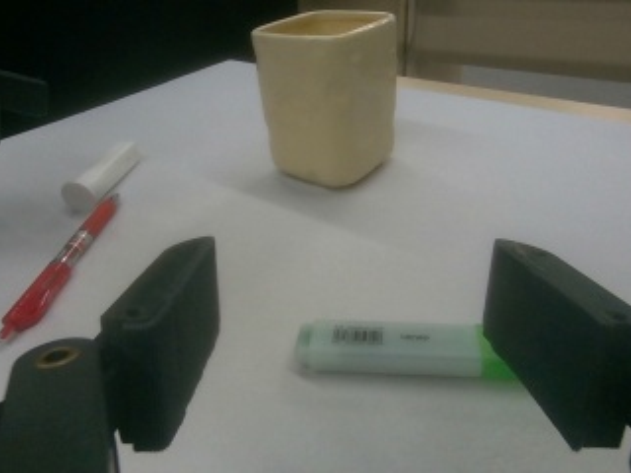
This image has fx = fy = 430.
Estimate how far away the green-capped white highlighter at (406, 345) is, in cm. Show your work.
Real size: about 2.3 cm
Edges: (405, 374), (408, 323)
Size in the image = sqrt((408 - 405)^2 + (374 - 323)^2) = 51 px
Distance from the camera = focal length * real size / size in the image = 430 * 2.3 / 51 = 19.4 cm
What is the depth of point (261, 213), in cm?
31.3
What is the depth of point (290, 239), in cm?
28.5
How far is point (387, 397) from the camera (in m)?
0.19
